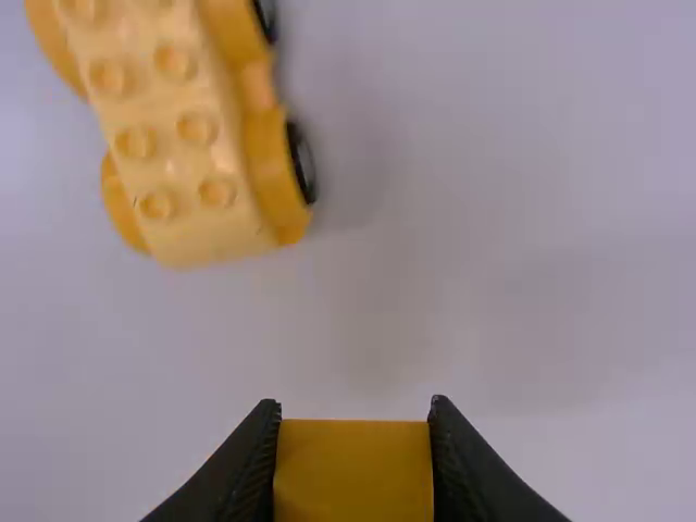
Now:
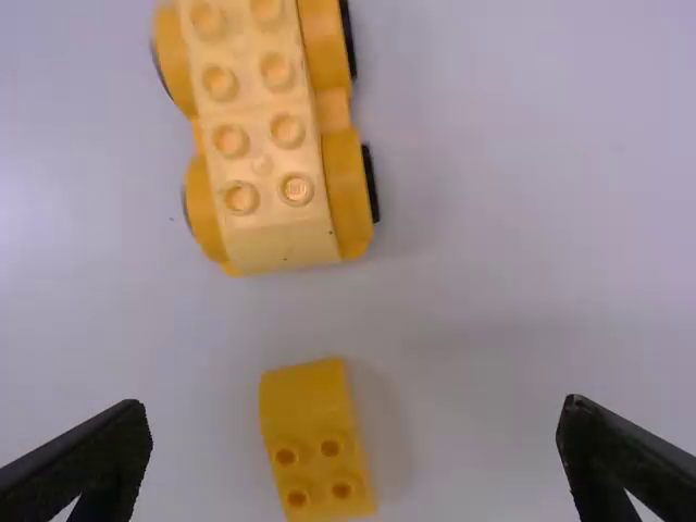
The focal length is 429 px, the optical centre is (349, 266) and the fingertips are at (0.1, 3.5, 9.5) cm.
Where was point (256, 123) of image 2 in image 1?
[160, 122]
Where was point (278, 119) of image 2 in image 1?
[184, 117]
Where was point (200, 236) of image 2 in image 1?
[125, 232]
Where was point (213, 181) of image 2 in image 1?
[126, 187]
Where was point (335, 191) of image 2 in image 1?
[260, 181]
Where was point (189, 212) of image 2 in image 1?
[109, 212]
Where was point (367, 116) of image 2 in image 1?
[294, 81]
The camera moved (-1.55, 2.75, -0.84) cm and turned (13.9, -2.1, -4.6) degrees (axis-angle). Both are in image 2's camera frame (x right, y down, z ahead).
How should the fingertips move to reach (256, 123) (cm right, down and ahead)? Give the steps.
Match in image 1: (160, 122)
Lens distortion: small
With the camera's turn undone = (160, 122) rotated by (-13.9, 2.1, 4.6) degrees = (195, 219)
Disparity in y = 219 - 123 = 96 px
Pixels from centre = 219 - 266 = -47 px
Depth = (focal length * move down - pixels from centre * move ahead) / disparity = (429 * 2.75 - (-47) * (-0.84)) / 96 = (1179.75 - 39.48) / 96 = 1140.27 / 96 = 11.9 cm
Right of the camera = (x - centre x) * depth / focal length = (256 - 349) * 11.9 / 429 = -2.6 cm
Down from the camera = (y - centre y) * depth / focal length = (123 - 266) * 11.9 / 429 = -4.0 cm
From the fingertips = (right, down, depth) - fingertips = (-2.6, -4.0, 11.9) - (0.1, 3.5, 9.5) = (-2.7, -7.5, 2.4) cm
If I closed now, would that point be between the fingertips? no
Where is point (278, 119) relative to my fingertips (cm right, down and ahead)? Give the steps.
Match in image 1: (184, 117)
Lens distortion: small
With the camera's turn undone = (184, 117) rotated by (-13.9, 2.1, 4.6) degrees = (218, 217)
Disparity in y = 217 - 119 = 98 px
Pixels from centre = 217 - 266 = -49 px
Depth = (focal length * move down - pixels from centre * move ahead) / disparity = (429 * 2.75 - (-49) * (-0.84)) / 98 = (1179.75 - 41.16) / 98 = 1138.59 / 98 = 11.6 cm
Right of the camera = (x - centre x) * depth / focal length = (278 - 349) * 11.6 / 429 = -1.9 cm
Down from the camera = (y - centre y) * depth / focal length = (119 - 266) * 11.6 / 429 = -4.0 cm
From the fingertips = (right, down, depth) - fingertips = (-1.9, -4.0, 11.6) - (0.1, 3.5, 9.5) = (-2.0, -7.5, 2.1) cm
If I closed now, would that point be between the fingertips? no
